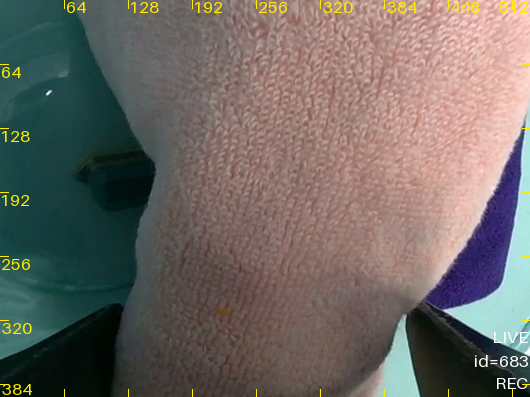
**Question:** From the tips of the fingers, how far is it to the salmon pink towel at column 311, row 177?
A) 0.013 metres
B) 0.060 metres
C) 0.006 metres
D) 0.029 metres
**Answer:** B) 0.060 metres

